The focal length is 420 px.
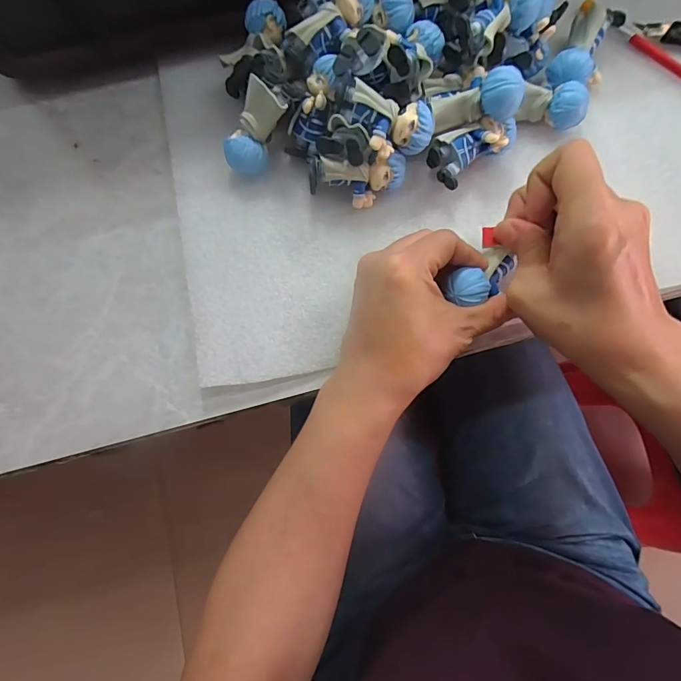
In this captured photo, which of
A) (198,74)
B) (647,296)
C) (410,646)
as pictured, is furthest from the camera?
(198,74)

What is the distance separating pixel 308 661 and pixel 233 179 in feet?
0.982

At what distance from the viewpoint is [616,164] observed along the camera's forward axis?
29.5 cm

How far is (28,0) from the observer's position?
0.938ft

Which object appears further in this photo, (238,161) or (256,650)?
(238,161)

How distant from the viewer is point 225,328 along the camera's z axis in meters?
0.262

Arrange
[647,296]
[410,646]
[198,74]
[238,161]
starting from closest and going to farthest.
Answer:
[647,296], [410,646], [238,161], [198,74]

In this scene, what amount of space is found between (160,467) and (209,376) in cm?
88.8

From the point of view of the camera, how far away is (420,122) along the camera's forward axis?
0.250m

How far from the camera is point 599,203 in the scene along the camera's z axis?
0.607 feet

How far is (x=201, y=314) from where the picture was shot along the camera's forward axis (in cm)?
26.3

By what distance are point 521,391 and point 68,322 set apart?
0.383 m

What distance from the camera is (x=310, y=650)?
9.01 inches

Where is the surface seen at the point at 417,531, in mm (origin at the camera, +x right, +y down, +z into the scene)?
(74, 183, 402)

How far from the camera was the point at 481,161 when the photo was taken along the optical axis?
11.46 inches

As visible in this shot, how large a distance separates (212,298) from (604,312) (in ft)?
0.708

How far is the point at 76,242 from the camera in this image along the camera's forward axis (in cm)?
28.6

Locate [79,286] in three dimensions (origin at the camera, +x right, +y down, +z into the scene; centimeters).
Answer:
(-17.4, -3.6, 28.0)

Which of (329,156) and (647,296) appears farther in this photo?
(329,156)

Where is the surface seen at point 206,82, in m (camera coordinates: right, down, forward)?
(-0.096, -0.185, 0.302)

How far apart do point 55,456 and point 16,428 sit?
30mm

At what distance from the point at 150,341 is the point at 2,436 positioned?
0.103m

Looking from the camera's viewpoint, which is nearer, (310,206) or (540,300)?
(540,300)
